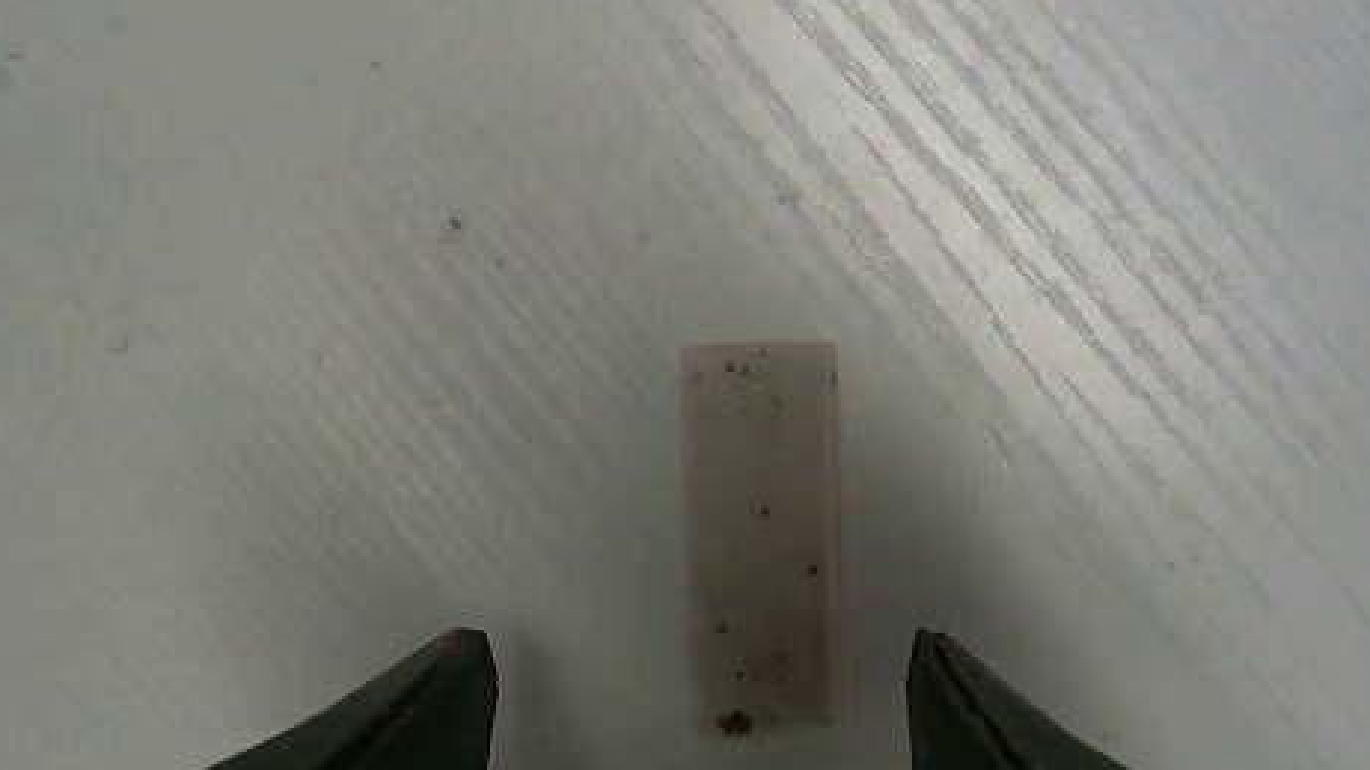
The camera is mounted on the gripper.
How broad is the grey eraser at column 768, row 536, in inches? 0.8 inches
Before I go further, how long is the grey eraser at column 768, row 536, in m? 0.053 meters
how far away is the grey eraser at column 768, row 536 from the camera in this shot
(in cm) 15.9 centimeters
